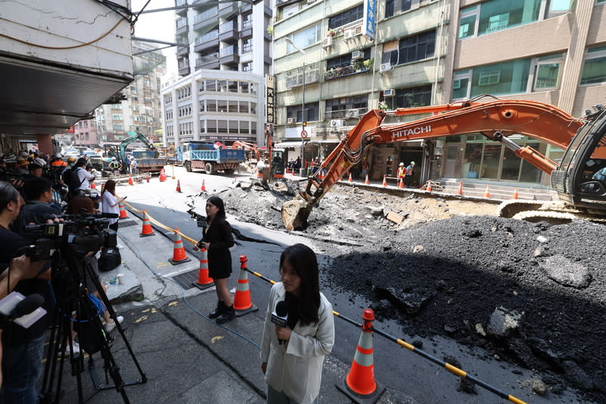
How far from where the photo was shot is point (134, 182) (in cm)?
1814

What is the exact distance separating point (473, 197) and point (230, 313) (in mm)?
13733

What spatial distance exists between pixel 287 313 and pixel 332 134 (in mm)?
22594

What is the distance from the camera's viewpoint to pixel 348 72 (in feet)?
73.4

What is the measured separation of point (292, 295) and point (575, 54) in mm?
19111

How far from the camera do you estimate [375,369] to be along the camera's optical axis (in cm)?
342

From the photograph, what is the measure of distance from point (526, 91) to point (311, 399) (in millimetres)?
19245

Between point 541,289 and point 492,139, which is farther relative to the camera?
point 492,139

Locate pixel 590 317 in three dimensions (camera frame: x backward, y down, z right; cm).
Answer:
(-386, 166, 412)

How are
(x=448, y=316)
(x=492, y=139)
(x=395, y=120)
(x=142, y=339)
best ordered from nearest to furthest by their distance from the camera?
(x=142, y=339), (x=448, y=316), (x=492, y=139), (x=395, y=120)

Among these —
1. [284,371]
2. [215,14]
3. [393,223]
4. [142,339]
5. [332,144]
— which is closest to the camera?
[284,371]

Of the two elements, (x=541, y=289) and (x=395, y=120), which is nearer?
(x=541, y=289)

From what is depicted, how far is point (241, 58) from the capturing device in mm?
43625

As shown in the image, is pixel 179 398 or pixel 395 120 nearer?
pixel 179 398

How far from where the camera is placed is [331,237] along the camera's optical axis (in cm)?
887

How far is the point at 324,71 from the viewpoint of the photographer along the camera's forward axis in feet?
80.2

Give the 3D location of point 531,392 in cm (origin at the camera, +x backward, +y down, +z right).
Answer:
(-317, 224, 269)

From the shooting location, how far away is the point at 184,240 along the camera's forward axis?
24.7ft

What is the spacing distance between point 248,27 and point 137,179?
34.7m

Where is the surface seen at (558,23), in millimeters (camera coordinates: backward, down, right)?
(-13477, -8920, 12810)

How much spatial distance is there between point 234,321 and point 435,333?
3090 mm

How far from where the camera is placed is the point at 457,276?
4.99 meters

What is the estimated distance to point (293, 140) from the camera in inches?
1098
